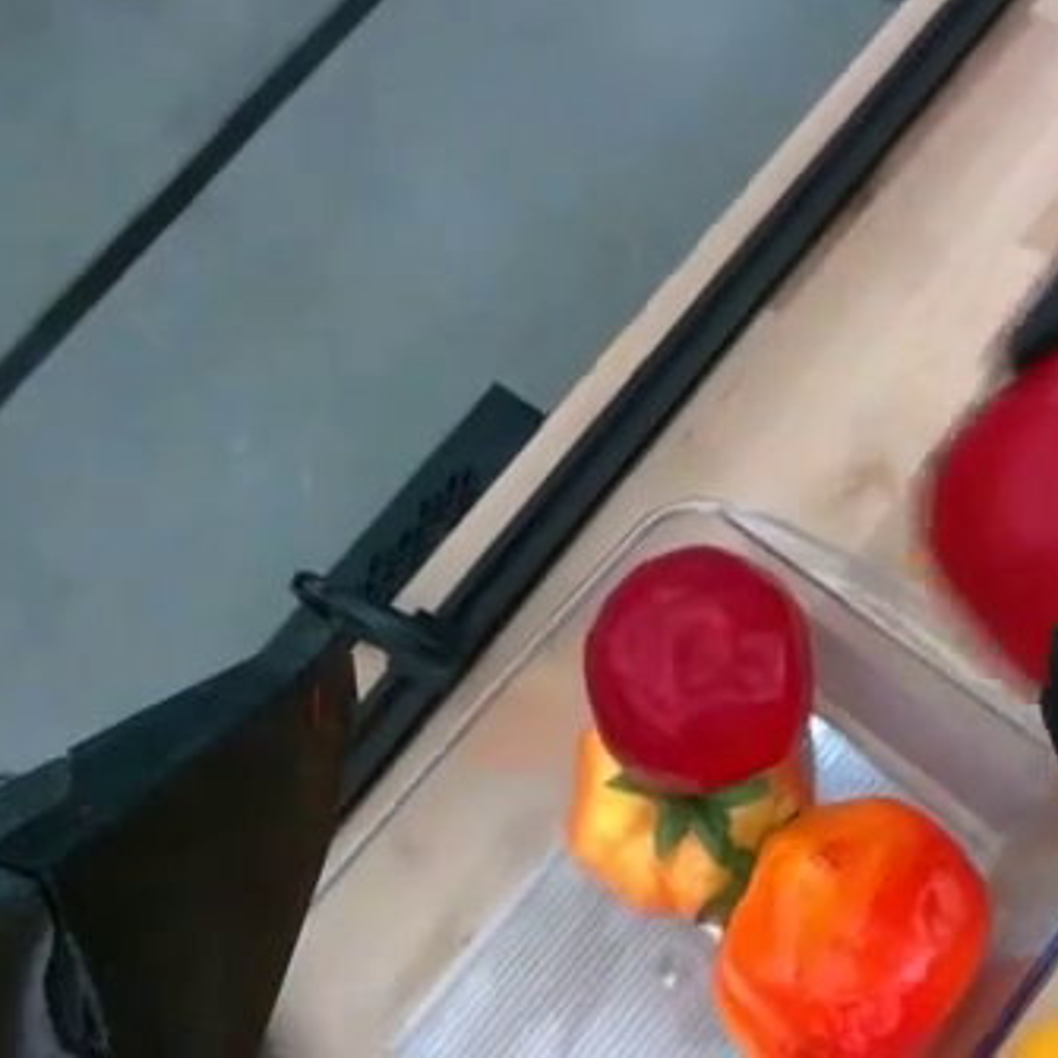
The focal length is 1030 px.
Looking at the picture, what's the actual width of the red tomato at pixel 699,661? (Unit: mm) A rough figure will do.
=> 61
